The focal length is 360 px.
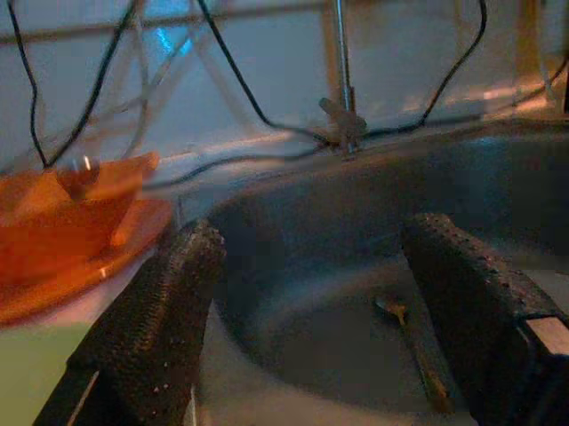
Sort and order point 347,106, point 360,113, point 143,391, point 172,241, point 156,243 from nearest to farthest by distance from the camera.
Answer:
point 143,391, point 172,241, point 156,243, point 347,106, point 360,113

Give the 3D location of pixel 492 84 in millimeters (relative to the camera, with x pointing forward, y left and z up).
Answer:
(616, -353, 223)

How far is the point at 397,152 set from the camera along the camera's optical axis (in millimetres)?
493

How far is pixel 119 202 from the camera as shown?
264 millimetres

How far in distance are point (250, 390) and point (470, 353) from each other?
0.095m

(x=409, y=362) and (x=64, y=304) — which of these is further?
(x=409, y=362)

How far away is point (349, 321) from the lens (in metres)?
0.428

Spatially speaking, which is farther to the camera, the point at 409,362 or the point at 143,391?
the point at 409,362

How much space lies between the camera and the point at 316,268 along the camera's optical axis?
1.572 ft

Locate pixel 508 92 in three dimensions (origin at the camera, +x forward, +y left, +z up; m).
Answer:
(0.623, -0.385, 0.211)

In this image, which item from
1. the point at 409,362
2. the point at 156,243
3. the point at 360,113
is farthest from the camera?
the point at 360,113

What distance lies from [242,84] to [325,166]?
148 mm

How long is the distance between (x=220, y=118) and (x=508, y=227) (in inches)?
16.86

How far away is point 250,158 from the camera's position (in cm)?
51.2

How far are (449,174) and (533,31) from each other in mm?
319

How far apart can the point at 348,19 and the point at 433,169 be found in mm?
241

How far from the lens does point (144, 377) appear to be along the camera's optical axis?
62 mm

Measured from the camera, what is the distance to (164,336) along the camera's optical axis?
67 millimetres

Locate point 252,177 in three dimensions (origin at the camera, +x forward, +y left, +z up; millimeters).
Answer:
(466, 45, 47)

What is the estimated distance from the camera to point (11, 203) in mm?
329

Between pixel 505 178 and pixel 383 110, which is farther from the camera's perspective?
pixel 383 110

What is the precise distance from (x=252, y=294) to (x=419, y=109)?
0.405 m

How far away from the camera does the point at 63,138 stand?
0.418 meters
